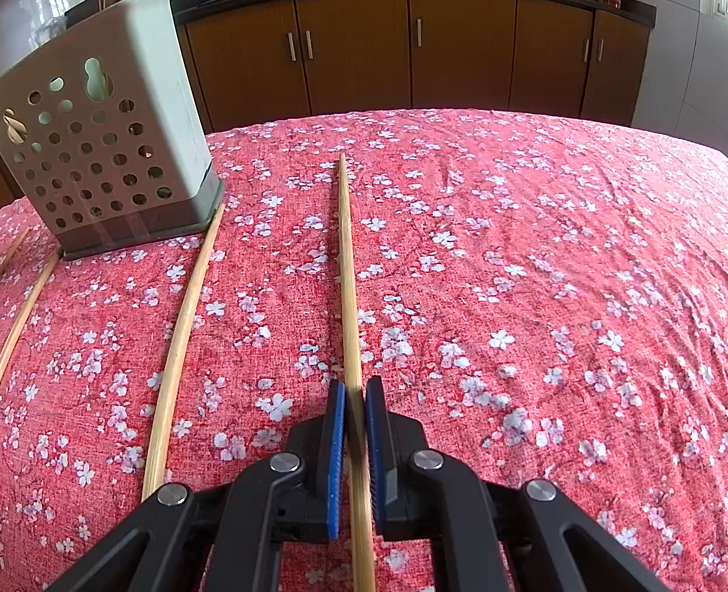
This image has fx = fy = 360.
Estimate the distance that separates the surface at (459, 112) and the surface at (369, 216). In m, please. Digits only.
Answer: 0.186
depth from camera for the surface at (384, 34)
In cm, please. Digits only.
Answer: 102.6
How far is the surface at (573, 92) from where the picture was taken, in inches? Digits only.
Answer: 47.8
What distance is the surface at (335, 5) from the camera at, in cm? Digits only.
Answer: 92.7
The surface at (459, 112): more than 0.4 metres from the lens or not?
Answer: no
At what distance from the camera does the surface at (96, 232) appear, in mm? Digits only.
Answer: 191
